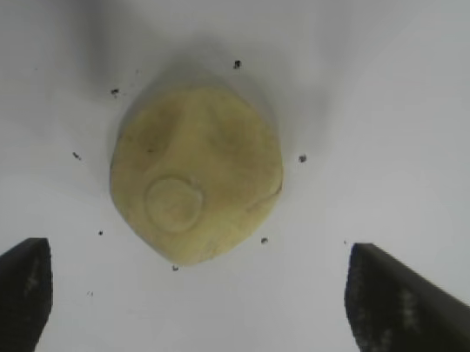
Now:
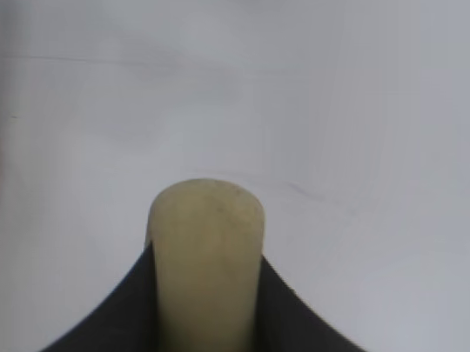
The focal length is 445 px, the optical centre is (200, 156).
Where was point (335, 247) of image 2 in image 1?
out of view
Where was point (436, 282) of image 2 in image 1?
out of view
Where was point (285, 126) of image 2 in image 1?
out of view
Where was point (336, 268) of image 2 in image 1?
out of view
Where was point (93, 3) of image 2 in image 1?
out of view
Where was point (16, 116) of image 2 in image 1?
out of view
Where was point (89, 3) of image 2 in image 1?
out of view
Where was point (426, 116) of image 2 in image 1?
out of view
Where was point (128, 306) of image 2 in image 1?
on the gripper
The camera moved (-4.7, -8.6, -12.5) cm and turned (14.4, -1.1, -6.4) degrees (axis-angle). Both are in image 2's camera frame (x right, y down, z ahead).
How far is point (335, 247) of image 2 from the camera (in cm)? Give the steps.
Match in image 1: out of view, so can't triangulate
Depth by eye ≈ 29.9 cm
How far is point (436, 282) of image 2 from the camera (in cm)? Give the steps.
Match in image 1: out of view, so can't triangulate
Depth by eye ≈ 29.3 cm
